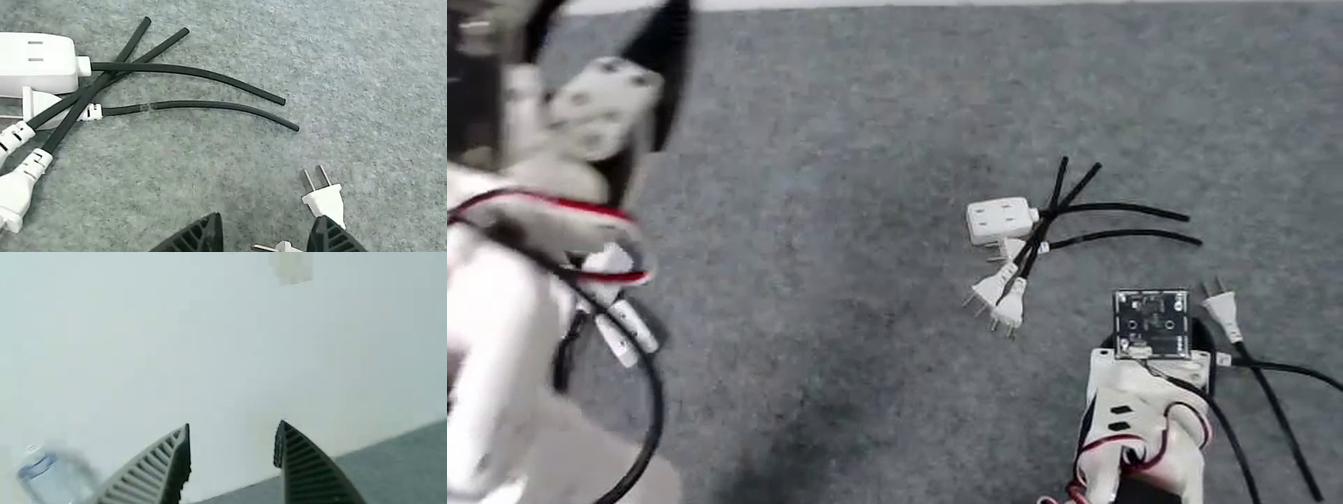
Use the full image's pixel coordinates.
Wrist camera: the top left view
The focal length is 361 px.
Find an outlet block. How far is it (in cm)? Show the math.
Location: (27, 61)
Opposite edges: (38, 90), (39, 33)
Size in pixels = √((39 − 38)² + (90 − 33)²) = 57 px
Physical size ≈ 3.2 cm
Depth = focal length × physical size ÷ size in pixels = 361 × 3.2 ÷ 57 = 20.3 cm
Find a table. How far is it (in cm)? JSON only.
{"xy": [404, 82], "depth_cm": 33.8}
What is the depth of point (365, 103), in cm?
30.1
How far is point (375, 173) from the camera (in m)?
0.261
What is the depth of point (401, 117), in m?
0.307
